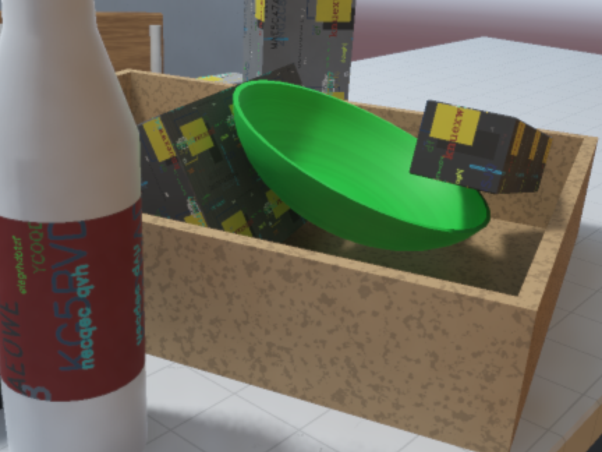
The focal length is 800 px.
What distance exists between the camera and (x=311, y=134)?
53.2cm

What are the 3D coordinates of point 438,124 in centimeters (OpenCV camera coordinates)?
(6.8, -5.0, 40.5)

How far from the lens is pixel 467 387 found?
13.75 inches

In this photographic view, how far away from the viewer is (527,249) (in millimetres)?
572

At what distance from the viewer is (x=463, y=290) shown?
1.112ft

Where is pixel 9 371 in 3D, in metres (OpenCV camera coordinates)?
(-0.115, 0.057, 0.310)

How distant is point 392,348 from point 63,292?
148 millimetres

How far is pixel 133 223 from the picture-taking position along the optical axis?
0.991 feet

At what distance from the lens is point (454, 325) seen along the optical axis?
1.122 ft

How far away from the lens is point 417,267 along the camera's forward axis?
0.533 metres

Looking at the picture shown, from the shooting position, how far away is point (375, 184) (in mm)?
530

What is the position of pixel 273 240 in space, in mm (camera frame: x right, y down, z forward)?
(-16, 9, 480)

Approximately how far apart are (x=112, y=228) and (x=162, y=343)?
0.441ft

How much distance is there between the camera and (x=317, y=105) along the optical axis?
536 mm
